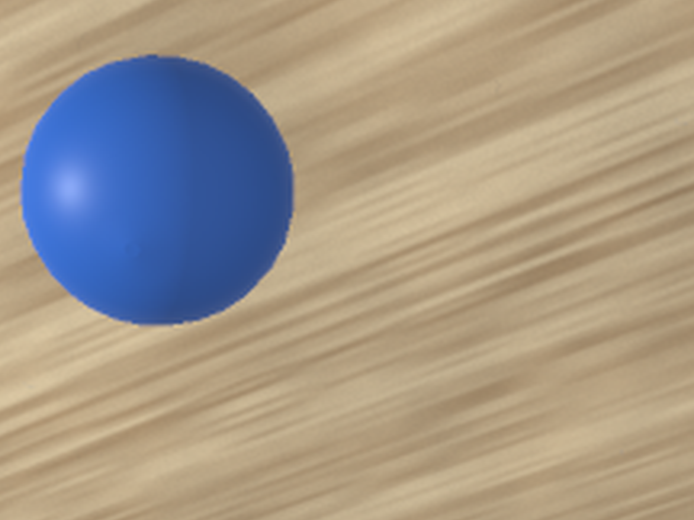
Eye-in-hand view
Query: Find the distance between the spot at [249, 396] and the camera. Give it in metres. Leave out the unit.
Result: 0.300
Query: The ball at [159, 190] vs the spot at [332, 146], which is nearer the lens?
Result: ball at [159, 190]
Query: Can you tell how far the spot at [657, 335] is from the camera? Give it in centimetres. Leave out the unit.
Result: 28.7
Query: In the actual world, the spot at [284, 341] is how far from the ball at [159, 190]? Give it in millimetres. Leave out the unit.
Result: 85
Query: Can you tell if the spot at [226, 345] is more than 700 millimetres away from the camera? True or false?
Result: False
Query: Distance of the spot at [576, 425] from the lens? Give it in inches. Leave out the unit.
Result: 11.8
